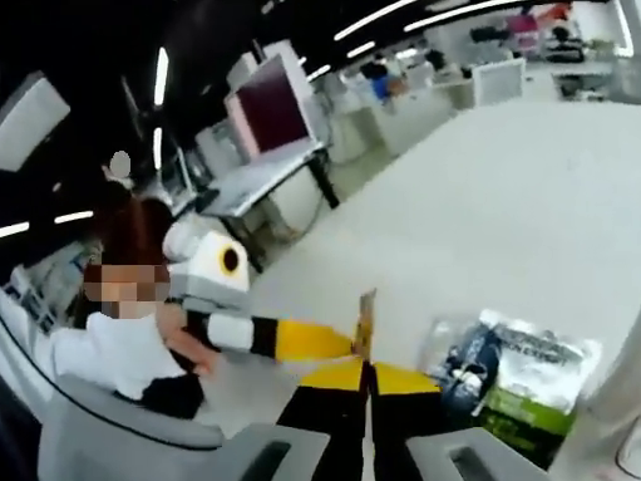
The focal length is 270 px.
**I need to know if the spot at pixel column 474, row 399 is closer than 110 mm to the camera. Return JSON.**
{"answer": false}

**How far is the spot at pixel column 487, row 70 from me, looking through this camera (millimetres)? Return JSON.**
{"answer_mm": 1110}

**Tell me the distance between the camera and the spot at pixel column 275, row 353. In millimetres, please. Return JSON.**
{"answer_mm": 163}

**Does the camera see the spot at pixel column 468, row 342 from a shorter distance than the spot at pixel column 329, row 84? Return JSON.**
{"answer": true}

